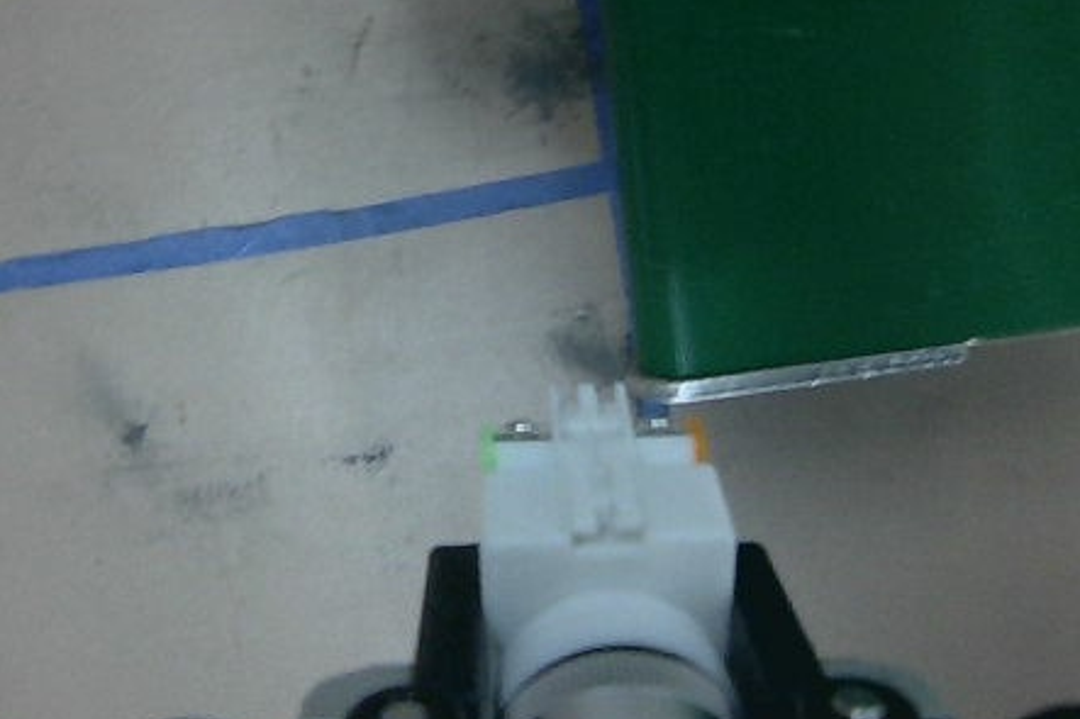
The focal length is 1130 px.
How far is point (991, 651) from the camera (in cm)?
37.9
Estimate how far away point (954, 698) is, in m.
0.383
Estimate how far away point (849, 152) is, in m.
0.268
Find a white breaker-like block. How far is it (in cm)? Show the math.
Location: (610, 544)
Opposite edges: (482, 551), (729, 524)
Apparent size = √((729 − 482)² + (551 − 524)²) = 248 px
Actual size ≈ 2.9 cm
Depth = focal length × actual size ÷ apparent size = 1130 × 2.9 ÷ 248 = 13.2 cm
